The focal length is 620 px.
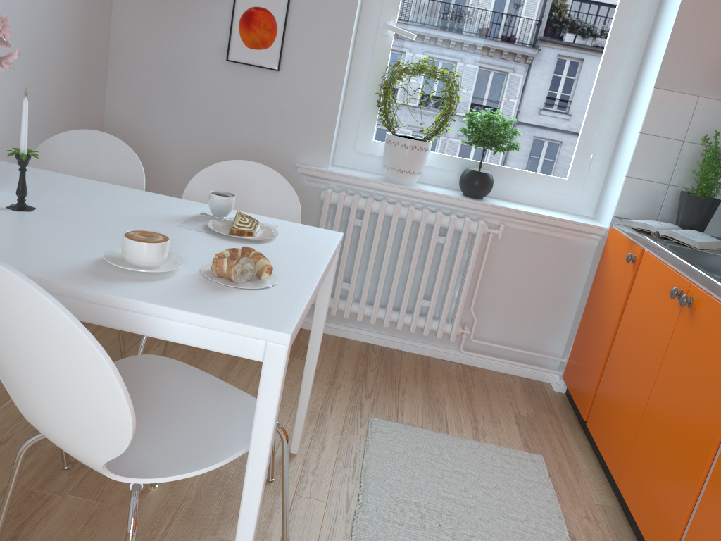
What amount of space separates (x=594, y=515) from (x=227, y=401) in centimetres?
137

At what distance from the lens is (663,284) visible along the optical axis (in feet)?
6.94

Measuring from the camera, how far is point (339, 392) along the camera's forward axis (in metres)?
2.55

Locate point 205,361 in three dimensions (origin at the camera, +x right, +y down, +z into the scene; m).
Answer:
(-0.57, 0.41, 2.60)

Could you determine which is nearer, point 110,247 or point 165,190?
point 110,247

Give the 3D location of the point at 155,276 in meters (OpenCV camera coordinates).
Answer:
(-0.37, 0.03, 1.25)

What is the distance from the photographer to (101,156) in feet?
7.44

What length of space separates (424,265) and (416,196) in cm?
33

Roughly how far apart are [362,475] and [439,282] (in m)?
1.08

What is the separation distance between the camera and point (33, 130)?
7.97 ft

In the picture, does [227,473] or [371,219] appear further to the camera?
[371,219]

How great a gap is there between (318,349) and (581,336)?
4.68ft

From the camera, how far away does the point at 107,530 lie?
5.29 ft

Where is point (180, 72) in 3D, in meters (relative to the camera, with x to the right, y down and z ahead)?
(-0.74, -0.88, 2.87)

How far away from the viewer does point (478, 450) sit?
2315 mm

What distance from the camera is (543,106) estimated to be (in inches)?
114

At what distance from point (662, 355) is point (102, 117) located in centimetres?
256

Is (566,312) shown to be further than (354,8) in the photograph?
Yes

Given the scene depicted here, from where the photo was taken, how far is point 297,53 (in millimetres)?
2787

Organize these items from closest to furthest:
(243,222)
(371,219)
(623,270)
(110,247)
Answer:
(110,247), (243,222), (623,270), (371,219)

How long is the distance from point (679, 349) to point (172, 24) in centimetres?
242

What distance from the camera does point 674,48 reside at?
2534 mm

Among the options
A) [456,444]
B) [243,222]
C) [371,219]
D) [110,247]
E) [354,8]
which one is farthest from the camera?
[371,219]
